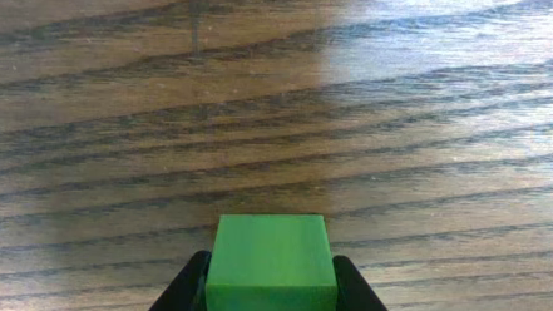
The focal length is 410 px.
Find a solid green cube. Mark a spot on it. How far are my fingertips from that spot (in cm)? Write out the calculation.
Where the fingertips would meet: pixel (271, 274), depth ≈ 9.8 cm
Solid green cube: pixel (271, 285), depth ≈ 7.8 cm
Forward = object depth − fingertip depth = 7.8 − 9.8 = -2.0 cm
Right of the fingertips ≈ 0.0 cm
Down from the fingertips ≈ -0.3 cm
Straight-line distance = √(forward² + right² + down²) = √((-2.0)² + 0.0² + (-0.3)²) = 2.0 cm
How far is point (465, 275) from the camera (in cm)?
11.1
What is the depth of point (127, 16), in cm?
8.4
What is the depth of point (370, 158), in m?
0.098
